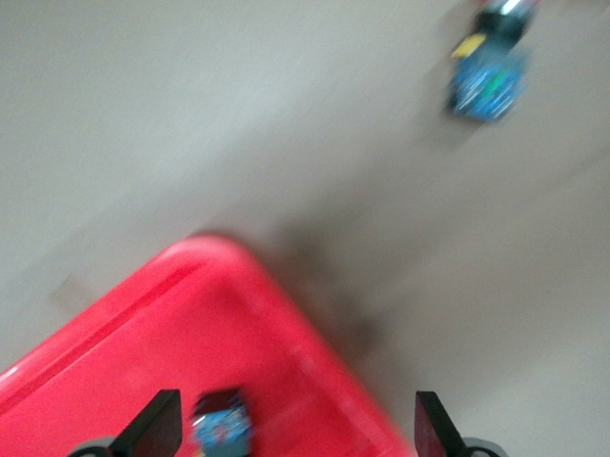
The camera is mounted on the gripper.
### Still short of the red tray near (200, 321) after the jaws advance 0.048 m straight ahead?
yes

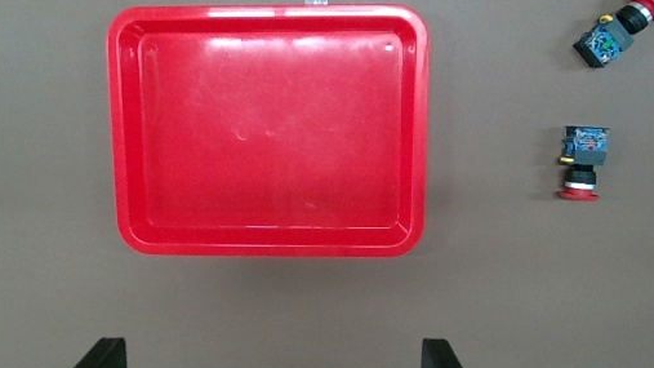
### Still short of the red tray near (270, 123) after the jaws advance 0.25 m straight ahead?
yes

